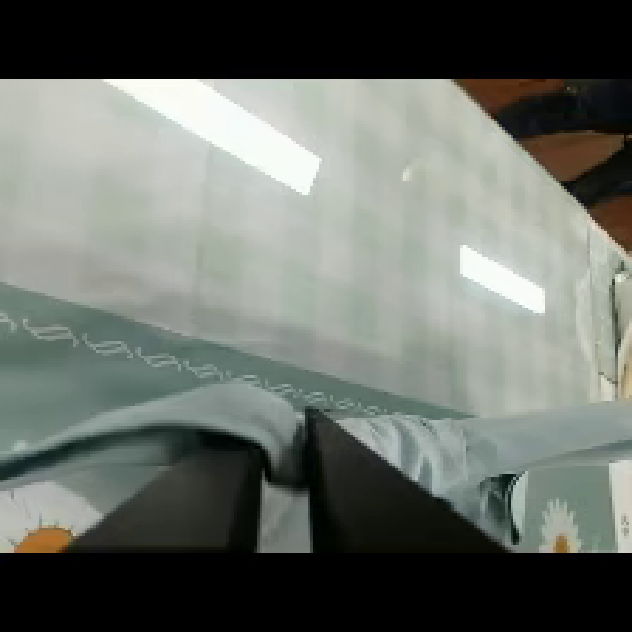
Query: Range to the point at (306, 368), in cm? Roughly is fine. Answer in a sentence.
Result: The point at (306, 368) appears at a camera distance of 48 cm.
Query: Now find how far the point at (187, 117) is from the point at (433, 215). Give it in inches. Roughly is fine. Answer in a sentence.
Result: Going straight from the point at (433, 215) to the point at (187, 117) covers 12 in.
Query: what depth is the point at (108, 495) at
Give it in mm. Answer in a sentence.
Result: The range from the camera to the point at (108, 495) is 348 mm.
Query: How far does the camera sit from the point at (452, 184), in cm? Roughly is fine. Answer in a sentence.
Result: From the viewpoint of this photo, the point at (452, 184) is 70 cm away.
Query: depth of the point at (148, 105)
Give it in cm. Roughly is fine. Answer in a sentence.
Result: Measured from the camera, the point at (148, 105) is 41 cm away.
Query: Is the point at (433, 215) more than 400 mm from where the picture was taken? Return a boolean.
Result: True
